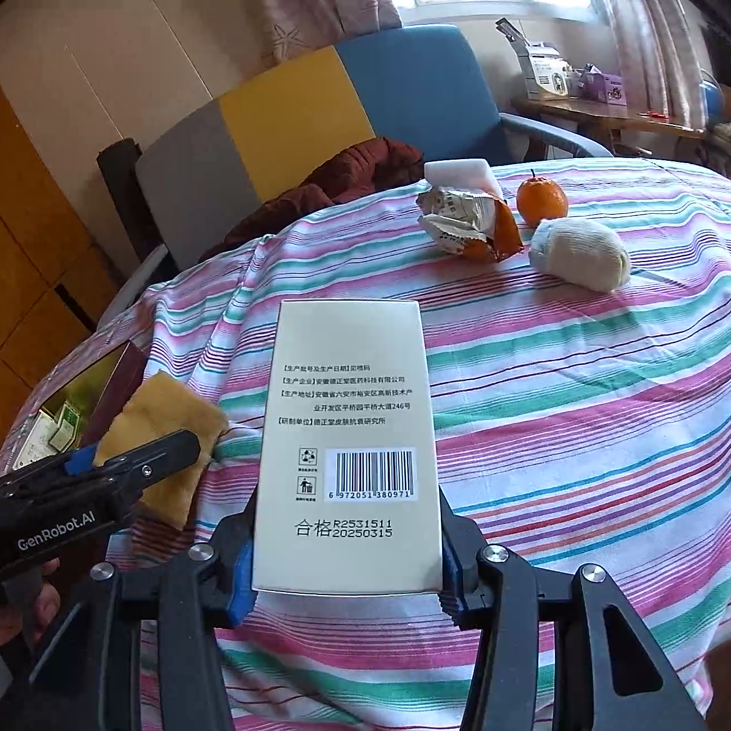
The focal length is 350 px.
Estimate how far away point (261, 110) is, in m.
0.71
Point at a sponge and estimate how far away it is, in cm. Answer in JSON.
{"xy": [162, 407], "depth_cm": 16.9}
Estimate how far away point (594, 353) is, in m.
0.17
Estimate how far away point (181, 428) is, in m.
0.17
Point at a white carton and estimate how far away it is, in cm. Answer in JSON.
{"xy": [349, 519], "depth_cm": 8.5}
